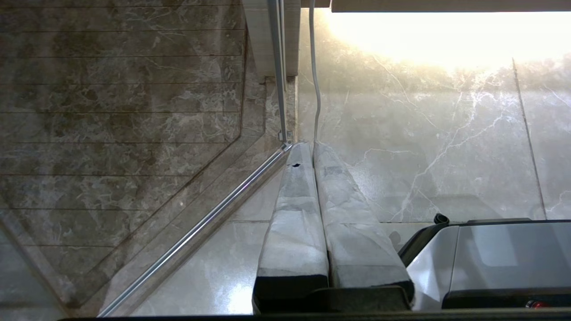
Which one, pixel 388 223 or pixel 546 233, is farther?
pixel 388 223

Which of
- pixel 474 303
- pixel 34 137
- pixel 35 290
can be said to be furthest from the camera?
pixel 34 137

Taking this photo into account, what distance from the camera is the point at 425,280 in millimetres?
407

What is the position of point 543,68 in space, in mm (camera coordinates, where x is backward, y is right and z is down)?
(-745, 679, -251)

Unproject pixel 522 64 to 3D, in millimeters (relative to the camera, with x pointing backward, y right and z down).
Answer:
(-749, 629, -262)

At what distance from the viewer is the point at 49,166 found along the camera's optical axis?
0.692m

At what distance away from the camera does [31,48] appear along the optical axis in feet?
2.579

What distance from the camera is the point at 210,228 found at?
25.31 inches

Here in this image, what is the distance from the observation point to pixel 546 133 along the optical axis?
70.0cm

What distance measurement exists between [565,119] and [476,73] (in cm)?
23.4

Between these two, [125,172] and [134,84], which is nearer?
[125,172]

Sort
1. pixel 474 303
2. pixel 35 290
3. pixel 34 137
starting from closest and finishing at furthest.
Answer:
pixel 474 303 → pixel 35 290 → pixel 34 137

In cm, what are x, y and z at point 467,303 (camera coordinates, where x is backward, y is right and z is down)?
(-39.9, 25.8, 19.2)

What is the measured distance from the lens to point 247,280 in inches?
24.87

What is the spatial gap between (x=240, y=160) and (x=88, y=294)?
0.428 m

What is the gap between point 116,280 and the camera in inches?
24.21

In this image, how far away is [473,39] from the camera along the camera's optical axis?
30.32 inches

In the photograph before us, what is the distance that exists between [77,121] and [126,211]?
27.0 cm

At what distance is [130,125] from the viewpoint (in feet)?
2.338

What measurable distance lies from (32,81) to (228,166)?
56.9 centimetres

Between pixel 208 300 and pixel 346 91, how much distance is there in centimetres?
58.9

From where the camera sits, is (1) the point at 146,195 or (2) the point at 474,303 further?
(1) the point at 146,195
